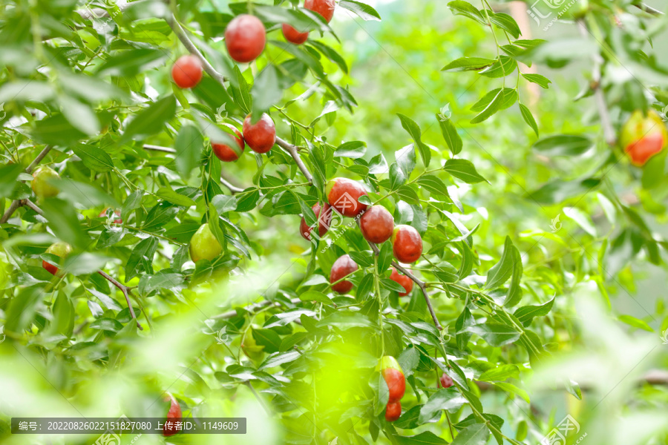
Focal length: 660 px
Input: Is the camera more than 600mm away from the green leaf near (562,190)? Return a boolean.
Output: False
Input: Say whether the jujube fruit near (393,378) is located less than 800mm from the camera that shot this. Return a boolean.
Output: True
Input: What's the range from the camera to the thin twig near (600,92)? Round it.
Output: Around 39cm.
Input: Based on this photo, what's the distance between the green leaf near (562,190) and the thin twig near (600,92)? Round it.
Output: Around 6cm.
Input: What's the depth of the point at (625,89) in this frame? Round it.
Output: Around 37cm.
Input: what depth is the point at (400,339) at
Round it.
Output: Around 59cm.
